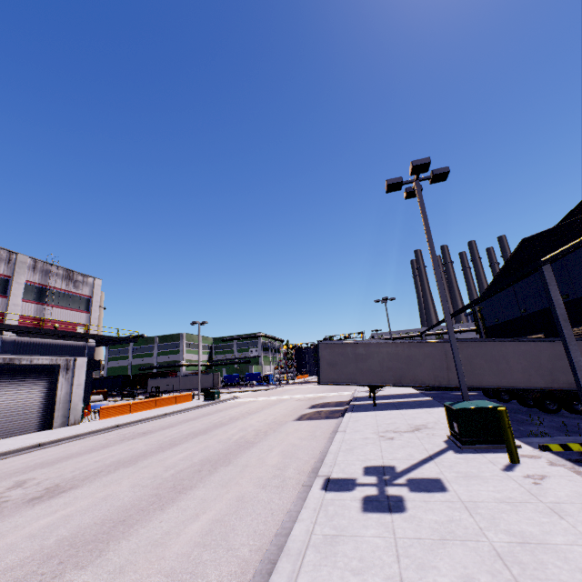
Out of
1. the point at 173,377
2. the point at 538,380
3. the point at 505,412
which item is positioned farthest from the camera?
the point at 173,377

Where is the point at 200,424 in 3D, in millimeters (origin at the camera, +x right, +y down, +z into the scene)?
(-5772, 8498, 18562)

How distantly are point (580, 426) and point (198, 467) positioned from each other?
15.7 meters

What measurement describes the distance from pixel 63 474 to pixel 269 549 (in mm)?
9510

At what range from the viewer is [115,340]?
106ft

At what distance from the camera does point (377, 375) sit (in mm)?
18094

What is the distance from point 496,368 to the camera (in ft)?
54.5

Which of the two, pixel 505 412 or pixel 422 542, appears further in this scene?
pixel 505 412

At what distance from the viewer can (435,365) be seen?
17438 mm

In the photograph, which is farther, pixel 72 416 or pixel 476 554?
pixel 72 416

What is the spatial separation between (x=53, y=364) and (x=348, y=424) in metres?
20.8

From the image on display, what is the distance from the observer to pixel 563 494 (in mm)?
5148

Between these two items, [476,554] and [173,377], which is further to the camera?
[173,377]

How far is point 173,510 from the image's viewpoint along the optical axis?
6.45 meters

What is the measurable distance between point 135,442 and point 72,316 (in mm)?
23035

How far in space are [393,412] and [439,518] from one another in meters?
11.2

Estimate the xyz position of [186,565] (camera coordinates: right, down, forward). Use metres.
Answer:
(-1.61, 4.24, 4.50)

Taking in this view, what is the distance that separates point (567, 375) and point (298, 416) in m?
15.1

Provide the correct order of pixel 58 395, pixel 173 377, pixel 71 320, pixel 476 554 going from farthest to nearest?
pixel 173 377
pixel 71 320
pixel 58 395
pixel 476 554

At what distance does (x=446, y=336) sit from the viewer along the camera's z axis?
74.4m

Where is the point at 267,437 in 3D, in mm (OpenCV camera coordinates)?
(-1033, 6541, 12961)

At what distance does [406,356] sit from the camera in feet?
58.9

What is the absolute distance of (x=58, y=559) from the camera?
4.94 meters
